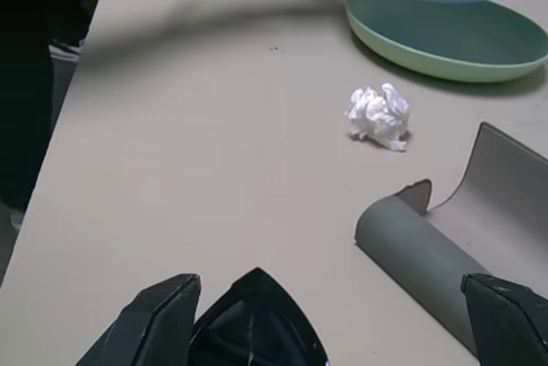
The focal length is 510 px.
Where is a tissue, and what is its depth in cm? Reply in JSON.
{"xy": [379, 118], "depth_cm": 32.9}
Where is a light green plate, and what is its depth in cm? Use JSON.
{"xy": [464, 42], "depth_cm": 48.1}
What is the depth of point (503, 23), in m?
0.49
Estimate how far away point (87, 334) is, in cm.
20.3
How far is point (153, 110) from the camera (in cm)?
33.3
